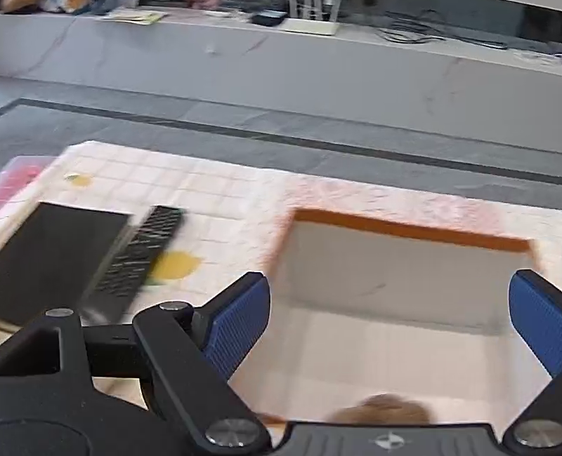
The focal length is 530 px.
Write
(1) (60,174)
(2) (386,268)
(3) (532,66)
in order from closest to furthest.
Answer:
(2) (386,268) → (1) (60,174) → (3) (532,66)

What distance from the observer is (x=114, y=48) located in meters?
1.89

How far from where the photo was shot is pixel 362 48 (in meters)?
1.66

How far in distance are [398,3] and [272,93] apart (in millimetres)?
576

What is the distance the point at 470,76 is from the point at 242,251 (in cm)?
134.4

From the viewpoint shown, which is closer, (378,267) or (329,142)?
(378,267)

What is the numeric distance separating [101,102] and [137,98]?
14.4cm

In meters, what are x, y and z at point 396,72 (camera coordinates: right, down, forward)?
(0.381, -0.521, 1.675)

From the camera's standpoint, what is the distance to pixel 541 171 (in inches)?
61.58

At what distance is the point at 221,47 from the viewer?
1.78 metres

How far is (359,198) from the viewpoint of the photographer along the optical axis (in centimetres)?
66.0

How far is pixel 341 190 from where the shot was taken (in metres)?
0.68

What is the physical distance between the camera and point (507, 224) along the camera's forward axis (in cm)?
61.4

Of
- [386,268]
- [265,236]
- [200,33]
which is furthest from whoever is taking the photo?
[200,33]

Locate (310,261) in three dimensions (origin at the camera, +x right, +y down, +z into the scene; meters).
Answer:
(0.025, 0.030, 0.467)

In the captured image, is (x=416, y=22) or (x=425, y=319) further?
(x=416, y=22)

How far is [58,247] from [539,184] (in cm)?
141.3

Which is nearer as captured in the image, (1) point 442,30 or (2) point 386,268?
(2) point 386,268

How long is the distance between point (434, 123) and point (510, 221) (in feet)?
3.92

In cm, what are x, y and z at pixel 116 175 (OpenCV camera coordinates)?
(-22.5, -6.5, 69.0)

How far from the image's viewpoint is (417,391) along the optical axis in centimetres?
41.2

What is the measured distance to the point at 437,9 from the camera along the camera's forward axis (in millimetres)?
1756

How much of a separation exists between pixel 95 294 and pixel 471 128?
153.8 cm
